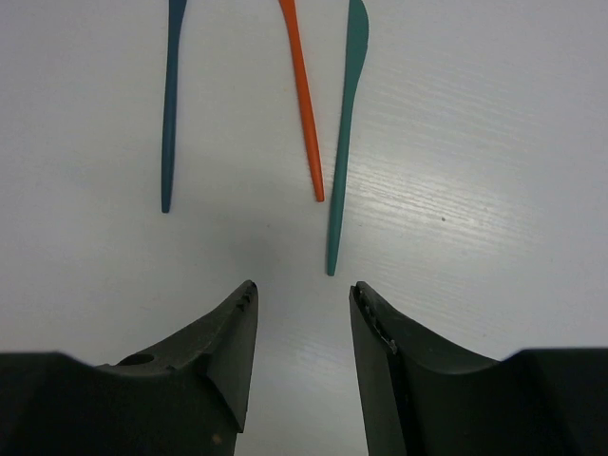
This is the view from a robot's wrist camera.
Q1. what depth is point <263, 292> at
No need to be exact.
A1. approximately 10 inches

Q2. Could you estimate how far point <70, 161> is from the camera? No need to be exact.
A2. approximately 10 inches

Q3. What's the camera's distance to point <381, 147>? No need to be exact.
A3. approximately 10 inches

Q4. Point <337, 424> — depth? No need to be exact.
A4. approximately 10 inches

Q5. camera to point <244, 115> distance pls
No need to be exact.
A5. approximately 10 inches

